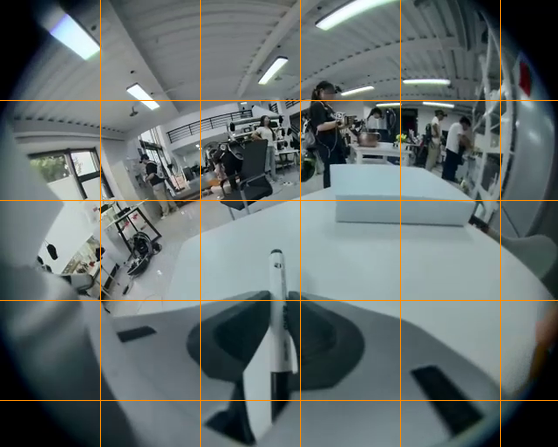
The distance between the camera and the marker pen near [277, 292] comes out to 0.3 feet.
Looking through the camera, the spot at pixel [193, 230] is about 6.4 feet away.
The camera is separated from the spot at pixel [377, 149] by 3.4 feet.
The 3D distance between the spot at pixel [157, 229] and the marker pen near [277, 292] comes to 11.9 feet.
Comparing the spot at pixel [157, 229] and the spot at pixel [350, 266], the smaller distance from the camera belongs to the spot at pixel [350, 266].
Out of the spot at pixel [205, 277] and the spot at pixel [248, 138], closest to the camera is the spot at pixel [205, 277].
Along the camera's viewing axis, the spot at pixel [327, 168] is 4.8 feet out.
